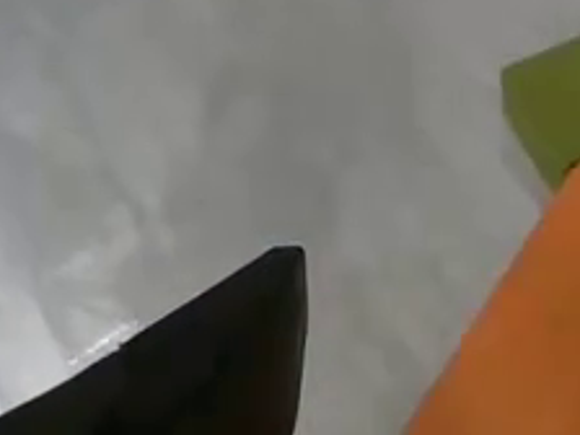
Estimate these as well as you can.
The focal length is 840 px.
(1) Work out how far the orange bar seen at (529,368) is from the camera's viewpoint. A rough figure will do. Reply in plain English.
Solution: Relative to the camera, the orange bar seen at (529,368) sits at a depth of 12 centimetres.
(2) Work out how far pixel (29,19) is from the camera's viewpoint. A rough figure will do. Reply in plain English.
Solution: Relative to the camera, pixel (29,19) sits at a depth of 21 centimetres.
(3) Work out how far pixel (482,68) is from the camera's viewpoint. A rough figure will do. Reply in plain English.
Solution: Relative to the camera, pixel (482,68) sits at a depth of 17 centimetres.
